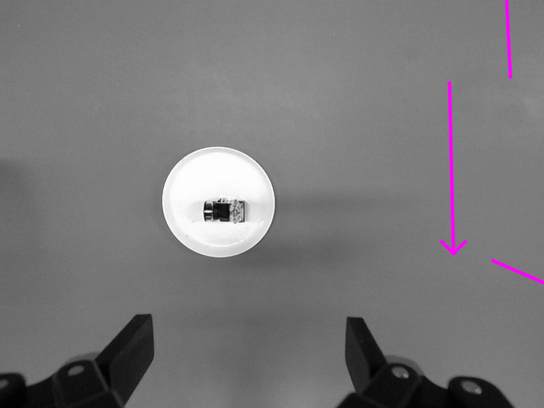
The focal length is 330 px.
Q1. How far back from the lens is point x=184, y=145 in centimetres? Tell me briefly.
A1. Close to 54.2 cm.

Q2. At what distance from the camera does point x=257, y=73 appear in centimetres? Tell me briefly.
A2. Depth: 52.3 cm.

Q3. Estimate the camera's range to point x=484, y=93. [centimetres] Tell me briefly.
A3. 53.6 cm.

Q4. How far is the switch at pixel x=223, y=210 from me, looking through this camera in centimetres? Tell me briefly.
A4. I'd say 53.4 cm.

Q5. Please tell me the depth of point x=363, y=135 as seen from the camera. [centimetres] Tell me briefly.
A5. I'd say 54.5 cm.

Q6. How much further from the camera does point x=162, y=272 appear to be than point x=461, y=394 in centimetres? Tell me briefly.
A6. 48.7 cm behind.

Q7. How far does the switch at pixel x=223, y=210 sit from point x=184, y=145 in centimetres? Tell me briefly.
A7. 12.5 cm

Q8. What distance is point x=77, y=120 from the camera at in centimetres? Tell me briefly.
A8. Roughly 53.0 cm.

